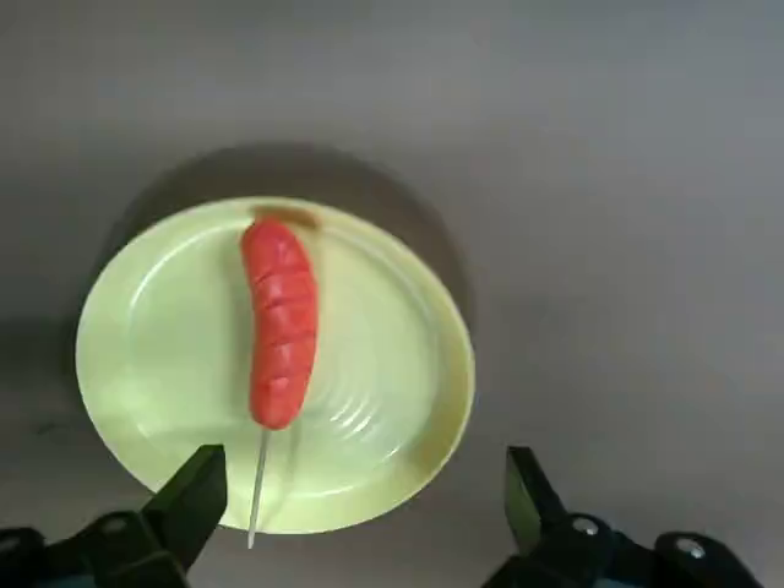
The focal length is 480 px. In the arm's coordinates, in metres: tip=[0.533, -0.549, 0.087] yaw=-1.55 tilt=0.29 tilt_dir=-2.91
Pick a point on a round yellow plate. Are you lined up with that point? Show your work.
Round yellow plate: at (368, 393)
Where the gripper would land: (369, 334)
Offset right in the image ≈ -0.001 m
Offset up in the image ≈ -0.034 m
Image right, in the arm's axes = (cos(yaw), sin(yaw)) = (cos(-1.55), sin(-1.55)) = (0.021, -1.000)
Image up, in the arm's axes = (-sin(yaw), cos(yaw)) = (1.000, 0.021)
Move = offset right × image right + offset up × image up = -0.001 × (0.021, -1.000) + (-0.034) × (1.000, 0.021) = (-0.034, 0.000) m
New position = tip + move = (0.533, -0.549) + (-0.034, 0.000) = (0.499, -0.549) m
Distance to move = √((-0.034)² + 0.000²) = 0.034 m
Lined up (within 0.02 m)? 0.034 ≥ 0.02, so no
